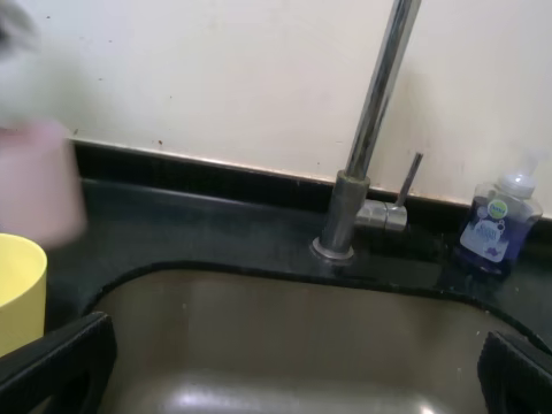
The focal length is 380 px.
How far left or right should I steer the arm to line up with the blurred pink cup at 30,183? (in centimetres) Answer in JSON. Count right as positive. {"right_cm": -20.2}
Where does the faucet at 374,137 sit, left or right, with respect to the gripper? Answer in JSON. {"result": "right"}
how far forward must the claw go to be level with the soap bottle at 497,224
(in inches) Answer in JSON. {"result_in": 12.0}
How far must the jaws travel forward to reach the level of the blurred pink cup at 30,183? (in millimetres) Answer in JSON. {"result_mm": 178}
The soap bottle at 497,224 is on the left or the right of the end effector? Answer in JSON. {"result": "right"}
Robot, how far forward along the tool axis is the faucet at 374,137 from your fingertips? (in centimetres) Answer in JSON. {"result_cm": 28.8}
